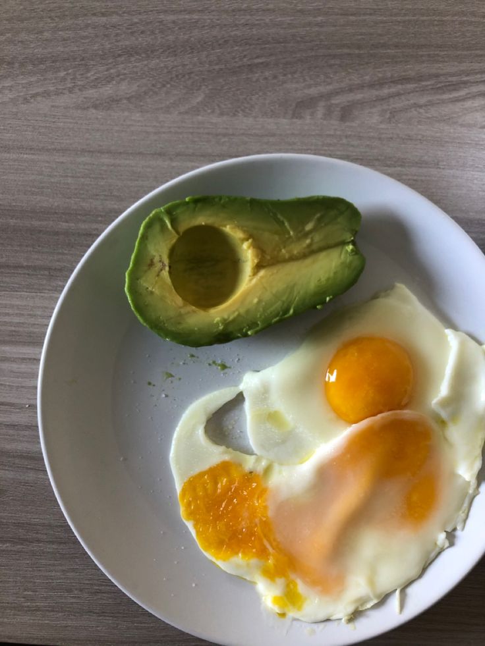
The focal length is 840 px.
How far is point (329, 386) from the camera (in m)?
0.434
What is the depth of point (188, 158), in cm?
44.2
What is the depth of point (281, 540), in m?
0.435
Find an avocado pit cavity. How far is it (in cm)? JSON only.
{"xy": [207, 266], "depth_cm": 41.7}
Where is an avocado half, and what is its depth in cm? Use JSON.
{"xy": [240, 265], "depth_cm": 41.0}
